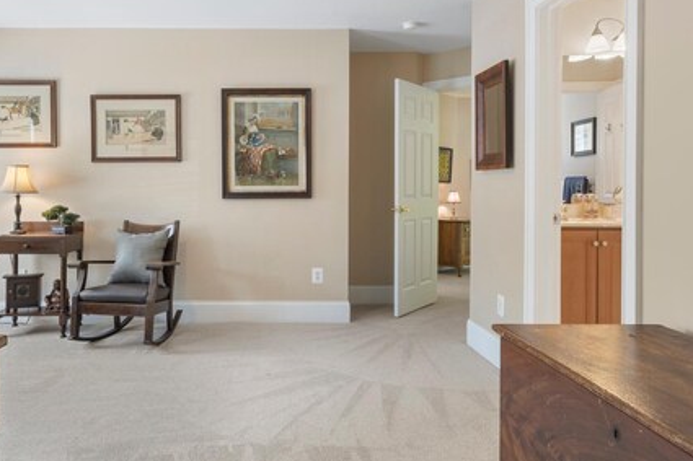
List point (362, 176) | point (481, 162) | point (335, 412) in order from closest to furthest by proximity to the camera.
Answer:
point (335, 412)
point (481, 162)
point (362, 176)

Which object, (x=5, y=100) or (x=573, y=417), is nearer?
(x=573, y=417)

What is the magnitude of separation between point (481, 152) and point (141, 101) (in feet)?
8.57

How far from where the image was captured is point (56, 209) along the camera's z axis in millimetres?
3472

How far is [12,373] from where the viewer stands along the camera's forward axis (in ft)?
8.77

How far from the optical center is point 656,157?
1905 millimetres

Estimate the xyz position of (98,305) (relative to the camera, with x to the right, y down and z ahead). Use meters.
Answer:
(-1.68, 0.51, 3.14)

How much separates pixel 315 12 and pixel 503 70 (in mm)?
1423

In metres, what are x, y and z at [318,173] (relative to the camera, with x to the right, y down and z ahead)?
(-0.24, -0.48, 3.98)

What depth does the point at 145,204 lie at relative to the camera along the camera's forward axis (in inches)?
149

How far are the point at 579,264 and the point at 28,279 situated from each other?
12.6 feet

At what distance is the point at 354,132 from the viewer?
4.70 m

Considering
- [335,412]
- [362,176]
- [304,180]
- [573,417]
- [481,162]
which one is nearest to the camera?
[573,417]

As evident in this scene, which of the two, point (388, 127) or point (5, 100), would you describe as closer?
point (5, 100)

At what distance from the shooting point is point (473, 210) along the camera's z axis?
3517mm

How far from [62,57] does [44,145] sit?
0.73 m

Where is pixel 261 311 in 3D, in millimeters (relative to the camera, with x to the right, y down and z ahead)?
(-707, 655, 3967)

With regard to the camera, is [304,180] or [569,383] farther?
[304,180]

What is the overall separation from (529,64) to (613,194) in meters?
1.55

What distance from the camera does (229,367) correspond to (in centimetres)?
296

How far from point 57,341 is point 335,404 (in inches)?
83.7

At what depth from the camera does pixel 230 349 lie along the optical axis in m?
3.28

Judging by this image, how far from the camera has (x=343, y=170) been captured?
13.1 ft
